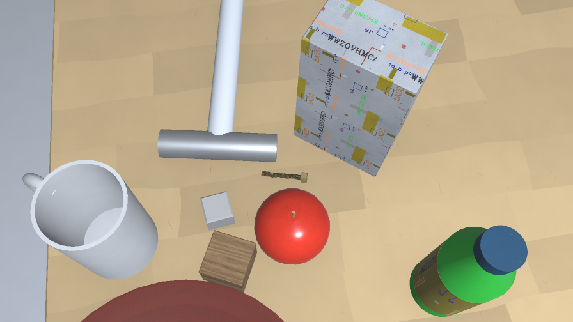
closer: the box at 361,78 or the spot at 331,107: box at 361,78
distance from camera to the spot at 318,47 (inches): 14.7
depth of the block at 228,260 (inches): 17.1
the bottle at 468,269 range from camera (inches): 14.0
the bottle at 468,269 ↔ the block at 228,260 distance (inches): 7.4
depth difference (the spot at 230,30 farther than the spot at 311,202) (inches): 4.0
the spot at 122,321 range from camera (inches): 17.1
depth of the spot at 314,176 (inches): 19.8
